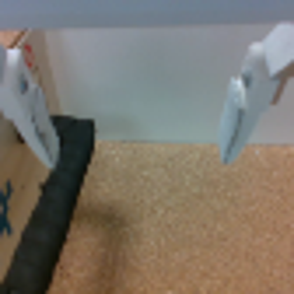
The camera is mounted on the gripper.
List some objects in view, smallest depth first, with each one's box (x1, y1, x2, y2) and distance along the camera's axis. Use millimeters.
1. cardboard box: [0, 32, 49, 280], 384 mm
2. cardboard box: [18, 32, 60, 116], 398 mm

